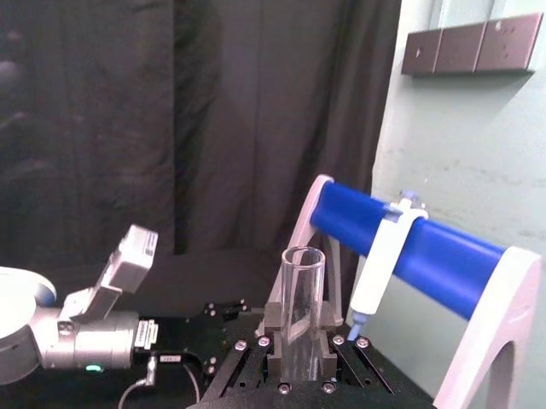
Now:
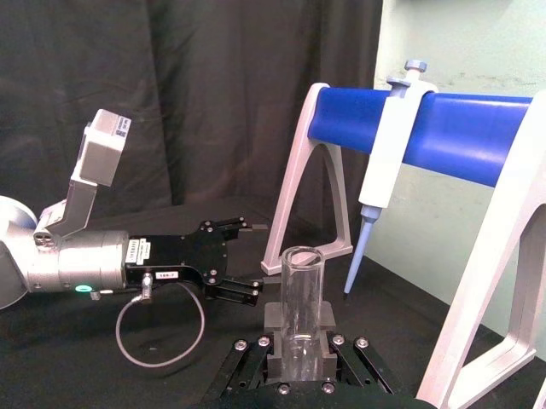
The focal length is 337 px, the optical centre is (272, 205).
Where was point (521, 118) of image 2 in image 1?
[494, 267]
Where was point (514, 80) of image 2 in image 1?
[502, 176]
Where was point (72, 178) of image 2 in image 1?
[102, 283]
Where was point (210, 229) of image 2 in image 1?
[213, 312]
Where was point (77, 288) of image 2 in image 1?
[87, 367]
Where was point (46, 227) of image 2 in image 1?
[69, 317]
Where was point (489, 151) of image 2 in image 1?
[465, 287]
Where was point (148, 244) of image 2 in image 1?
[156, 326]
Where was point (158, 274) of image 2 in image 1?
[162, 357]
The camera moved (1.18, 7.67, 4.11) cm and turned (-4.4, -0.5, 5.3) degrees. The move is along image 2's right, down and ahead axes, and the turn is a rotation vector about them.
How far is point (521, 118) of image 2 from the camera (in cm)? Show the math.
In image 1: (494, 267)
Lens distortion: small
Without the rotation = (494, 267) rotated by (4.4, 0.5, -5.3) degrees = (500, 220)
Shift in y = 220 − 118 = 102 px
Pixels from centre = 220 − 205 = 15 px
Depth = (focal length × move down − pixels from centre × move ahead) ÷ shift = (337 × 7.67 − 15 × 4.11) ÷ 102 = (2584.79 − 61.65) ÷ 102 = 2523.14 ÷ 102 = 24.7 cm
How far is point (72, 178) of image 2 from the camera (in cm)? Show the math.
In image 1: (102, 283)
Lens distortion: small
Without the rotation = (102, 283) rotated by (4.4, 0.5, -5.3) degrees = (115, 271)
Shift in y = 271 − 178 = 93 px
Pixels from centre = 271 − 205 = 66 px
Depth = (focal length × move down − pixels from centre × move ahead) ÷ shift = (337 × 7.67 − 66 × 4.11) ÷ 93 = (2584.79 − 271.26) ÷ 93 = 2313.53 ÷ 93 = 24.9 cm
